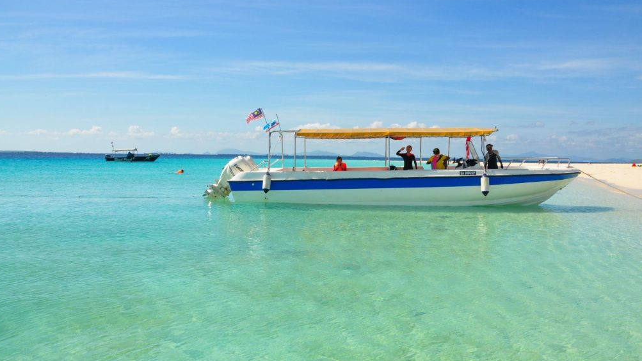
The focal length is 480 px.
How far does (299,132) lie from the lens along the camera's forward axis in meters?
16.4

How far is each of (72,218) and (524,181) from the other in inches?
590

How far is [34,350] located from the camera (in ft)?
17.2

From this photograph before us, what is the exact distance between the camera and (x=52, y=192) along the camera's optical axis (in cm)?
2614

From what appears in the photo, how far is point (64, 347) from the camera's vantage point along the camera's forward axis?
5.27 metres

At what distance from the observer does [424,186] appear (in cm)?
1618

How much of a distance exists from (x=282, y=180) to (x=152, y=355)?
12109mm

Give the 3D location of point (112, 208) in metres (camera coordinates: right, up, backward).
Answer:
(-8.10, -1.08, -18.72)

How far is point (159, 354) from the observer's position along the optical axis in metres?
5.08

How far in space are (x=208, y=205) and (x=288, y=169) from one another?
3.82 m

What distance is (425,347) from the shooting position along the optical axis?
531 centimetres

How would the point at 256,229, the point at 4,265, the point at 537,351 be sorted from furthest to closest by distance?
the point at 256,229
the point at 4,265
the point at 537,351

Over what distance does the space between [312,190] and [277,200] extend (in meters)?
1.45

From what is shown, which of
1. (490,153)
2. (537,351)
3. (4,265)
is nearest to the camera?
(537,351)

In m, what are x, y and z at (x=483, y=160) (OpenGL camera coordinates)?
(5.44, 0.68, -16.07)

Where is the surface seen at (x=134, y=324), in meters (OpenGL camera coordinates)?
(-2.29, -1.77, -5.90)

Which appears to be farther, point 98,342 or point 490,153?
point 490,153

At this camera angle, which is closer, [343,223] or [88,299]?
[88,299]

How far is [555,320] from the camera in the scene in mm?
6050

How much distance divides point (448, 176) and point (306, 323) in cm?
1119

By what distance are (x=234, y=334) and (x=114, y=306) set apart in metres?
2.01

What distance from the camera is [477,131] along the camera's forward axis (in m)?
15.9

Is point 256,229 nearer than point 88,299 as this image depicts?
No
